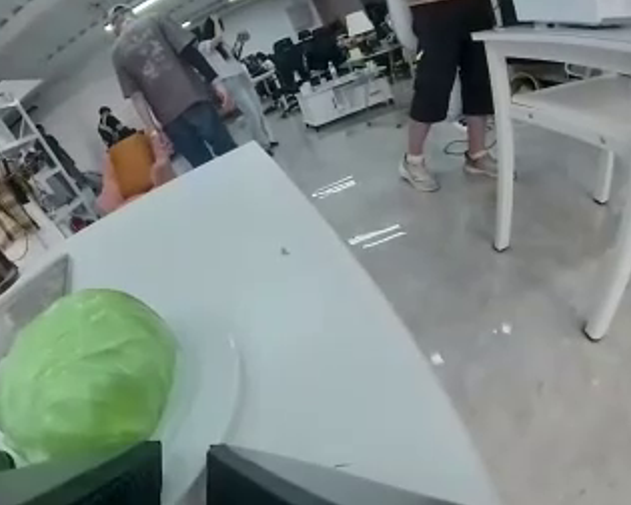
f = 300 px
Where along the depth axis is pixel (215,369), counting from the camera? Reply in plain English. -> Somewhere near 14.2 cm.
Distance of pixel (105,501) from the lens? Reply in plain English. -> 5.0 cm from the camera.
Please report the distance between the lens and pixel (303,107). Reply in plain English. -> Depth: 356.5 cm.
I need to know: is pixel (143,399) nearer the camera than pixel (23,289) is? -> yes
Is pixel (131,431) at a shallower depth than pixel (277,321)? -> yes
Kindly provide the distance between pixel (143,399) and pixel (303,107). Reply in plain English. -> 388.9 cm
